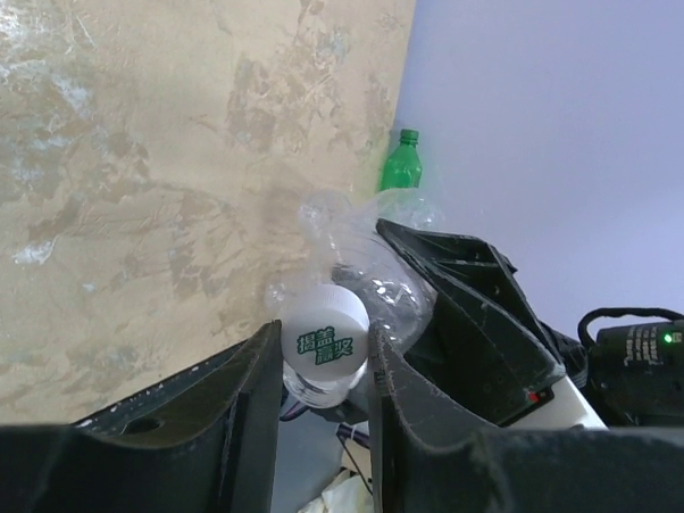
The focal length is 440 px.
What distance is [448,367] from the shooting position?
276 mm

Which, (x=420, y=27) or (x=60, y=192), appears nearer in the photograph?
(x=60, y=192)

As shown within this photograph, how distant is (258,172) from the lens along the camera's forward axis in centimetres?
45.6

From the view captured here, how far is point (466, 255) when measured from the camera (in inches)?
11.10

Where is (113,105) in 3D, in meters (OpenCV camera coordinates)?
(-0.155, -0.102, 0.299)

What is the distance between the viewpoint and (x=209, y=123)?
0.38 meters

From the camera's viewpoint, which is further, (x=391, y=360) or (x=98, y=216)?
(x=98, y=216)

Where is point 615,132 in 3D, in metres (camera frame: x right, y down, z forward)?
(0.389, -0.176, 0.620)

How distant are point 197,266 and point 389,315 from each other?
0.26m

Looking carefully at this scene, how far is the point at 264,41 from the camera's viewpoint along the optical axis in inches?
16.19

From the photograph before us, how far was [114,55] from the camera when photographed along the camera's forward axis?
291 millimetres

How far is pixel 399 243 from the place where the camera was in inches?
9.77

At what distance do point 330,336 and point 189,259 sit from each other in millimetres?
300

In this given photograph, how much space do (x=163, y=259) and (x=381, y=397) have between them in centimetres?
33.0

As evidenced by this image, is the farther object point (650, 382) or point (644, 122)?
point (644, 122)

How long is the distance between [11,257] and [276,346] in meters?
0.24

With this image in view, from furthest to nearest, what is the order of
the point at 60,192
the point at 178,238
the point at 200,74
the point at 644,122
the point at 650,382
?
the point at 644,122, the point at 178,238, the point at 200,74, the point at 60,192, the point at 650,382

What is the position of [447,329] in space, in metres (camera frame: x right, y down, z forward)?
(0.069, 0.048, 0.288)

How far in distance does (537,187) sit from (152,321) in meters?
0.57

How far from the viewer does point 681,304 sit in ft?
2.02

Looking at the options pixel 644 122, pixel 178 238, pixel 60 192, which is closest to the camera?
pixel 60 192

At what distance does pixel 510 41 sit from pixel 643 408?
57.8 centimetres

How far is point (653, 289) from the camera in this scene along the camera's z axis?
629 mm
